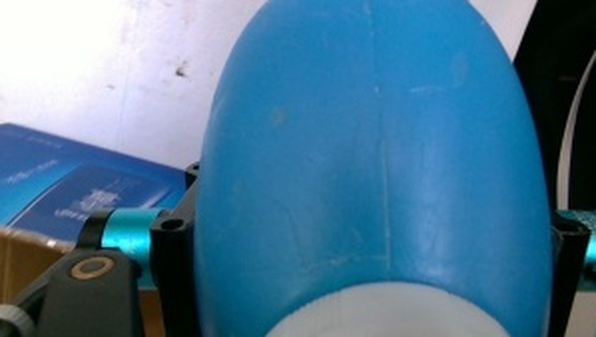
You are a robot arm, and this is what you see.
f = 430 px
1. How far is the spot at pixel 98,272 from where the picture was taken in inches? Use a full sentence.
The spot at pixel 98,272 lies at roughly 2.9 in from the camera.
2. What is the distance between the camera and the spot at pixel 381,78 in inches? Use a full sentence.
The picture puts the spot at pixel 381,78 at a depth of 2.8 in.
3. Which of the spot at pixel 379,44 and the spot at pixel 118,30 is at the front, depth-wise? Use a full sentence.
Measured from the camera, the closer of the spot at pixel 379,44 and the spot at pixel 118,30 is the spot at pixel 379,44.
